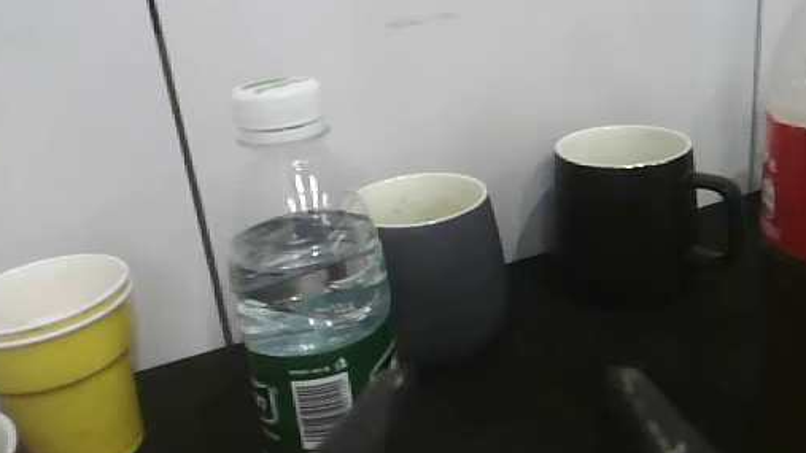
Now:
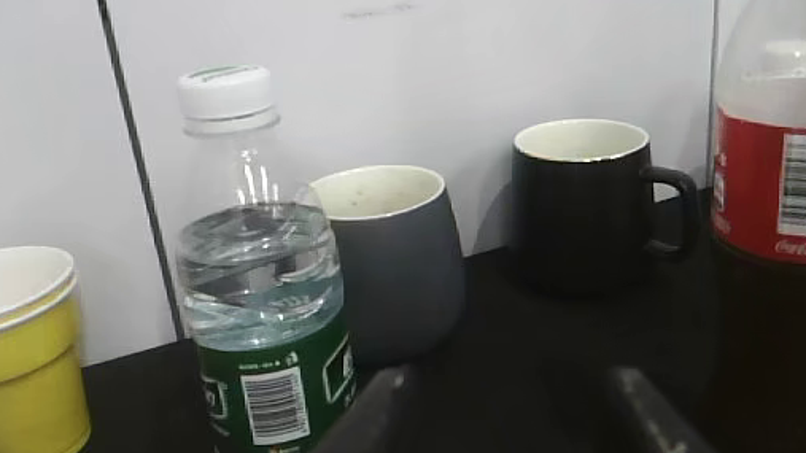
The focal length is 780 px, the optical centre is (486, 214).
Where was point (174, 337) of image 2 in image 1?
[222, 343]
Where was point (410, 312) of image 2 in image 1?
[454, 318]
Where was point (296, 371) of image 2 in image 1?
[344, 376]
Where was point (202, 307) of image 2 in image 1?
[252, 313]
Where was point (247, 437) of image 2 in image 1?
[297, 442]
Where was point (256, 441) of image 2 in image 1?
[306, 445]
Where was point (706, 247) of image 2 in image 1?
[751, 253]
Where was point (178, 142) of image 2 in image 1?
[227, 151]
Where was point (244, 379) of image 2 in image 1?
[294, 384]
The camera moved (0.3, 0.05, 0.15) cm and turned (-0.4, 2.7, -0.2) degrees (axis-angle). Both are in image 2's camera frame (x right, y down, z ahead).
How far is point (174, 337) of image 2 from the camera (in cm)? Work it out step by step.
Match in image 1: (222, 343)
Lens distortion: small
With the camera's turn undone = (222, 343) rotated by (0.4, -2.7, 0.2) degrees = (180, 339)
Parallax in x = 180 - 174 = 6 px, too small to triangulate
Depth ≈ 43.2 cm
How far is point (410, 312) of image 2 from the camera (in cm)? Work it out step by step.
Match in image 1: (454, 318)
Lens distortion: small
With the camera's turn undone = (454, 318) rotated by (0.4, -2.7, 0.2) degrees = (417, 313)
Parallax in x = 417 - 410 = 7 px, too small to triangulate
Depth ≈ 38.1 cm
